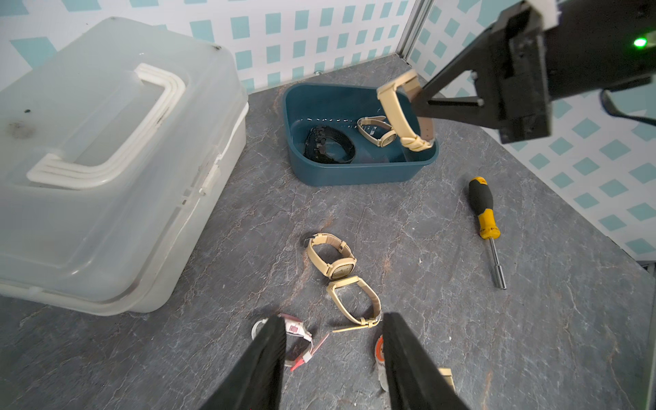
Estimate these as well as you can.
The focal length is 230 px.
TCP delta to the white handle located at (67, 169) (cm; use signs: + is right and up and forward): (-19, 3, 9)
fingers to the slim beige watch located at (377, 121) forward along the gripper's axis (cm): 38
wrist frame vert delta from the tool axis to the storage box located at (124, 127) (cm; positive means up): 5
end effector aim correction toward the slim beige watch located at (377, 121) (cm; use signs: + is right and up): (9, 1)
